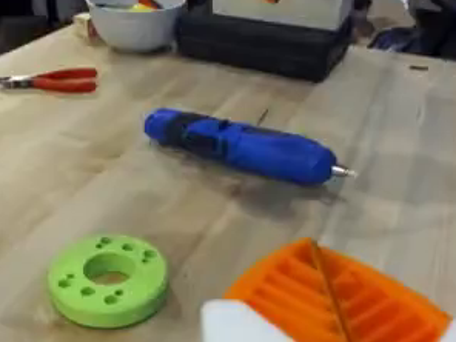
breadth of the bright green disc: 0.085 m.
